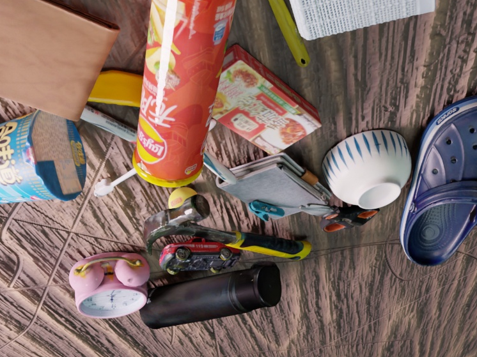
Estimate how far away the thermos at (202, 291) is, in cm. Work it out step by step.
Edge pixels: (140, 314), (281, 281)
Real size across the line of sight ≈ 22.5 cm
Size in the image = √((281 - 140)² + (314 - 281)²) = 145 px
Focal length ≈ 590 px
Distance = focal length · real size / size in the image = 590 · 22.5 / 145 = 91.6 cm
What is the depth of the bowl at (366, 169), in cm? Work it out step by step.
Edge pixels: (322, 169), (411, 169)
Real size across the line of sight ≈ 11.7 cm
Size in the image = 411 - 322 = 89 px
Distance = focal length · real size / size in the image = 590 · 11.7 / 89 = 77.6 cm
